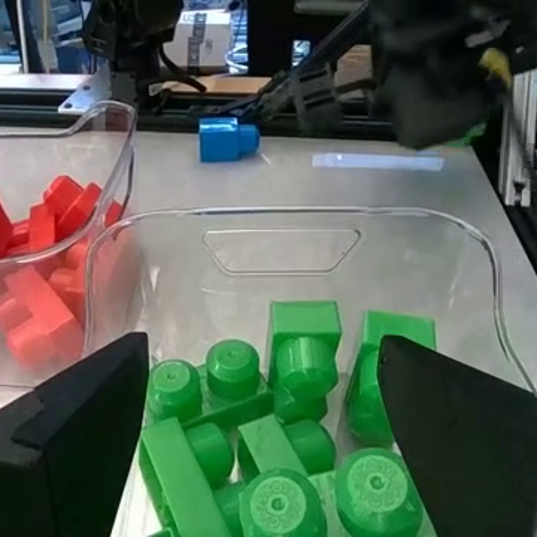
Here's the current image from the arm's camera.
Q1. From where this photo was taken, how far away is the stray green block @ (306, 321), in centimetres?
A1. Approximately 21.5 cm.

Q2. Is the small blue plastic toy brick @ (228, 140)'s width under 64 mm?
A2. yes

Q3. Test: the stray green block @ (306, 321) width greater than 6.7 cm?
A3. no

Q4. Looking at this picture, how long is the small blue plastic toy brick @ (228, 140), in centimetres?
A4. around 5.9 cm

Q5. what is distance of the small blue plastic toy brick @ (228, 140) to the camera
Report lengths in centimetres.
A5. It's roughly 46.8 cm from the lens.

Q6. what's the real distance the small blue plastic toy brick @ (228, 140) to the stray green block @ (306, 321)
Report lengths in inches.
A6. About 11.6 in apart.

